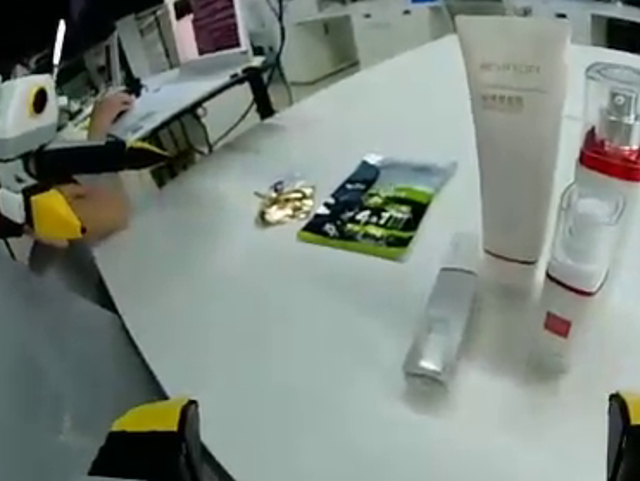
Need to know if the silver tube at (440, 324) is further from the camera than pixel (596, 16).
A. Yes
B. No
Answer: B
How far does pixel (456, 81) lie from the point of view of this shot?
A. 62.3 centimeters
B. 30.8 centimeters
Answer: A
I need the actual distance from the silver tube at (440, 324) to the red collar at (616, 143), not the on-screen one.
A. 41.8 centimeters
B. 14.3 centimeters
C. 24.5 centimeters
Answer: B
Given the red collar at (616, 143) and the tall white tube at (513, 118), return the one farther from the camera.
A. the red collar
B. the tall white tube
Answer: B
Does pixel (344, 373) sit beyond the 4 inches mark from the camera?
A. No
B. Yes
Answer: B
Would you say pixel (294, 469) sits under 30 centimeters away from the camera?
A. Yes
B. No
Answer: A
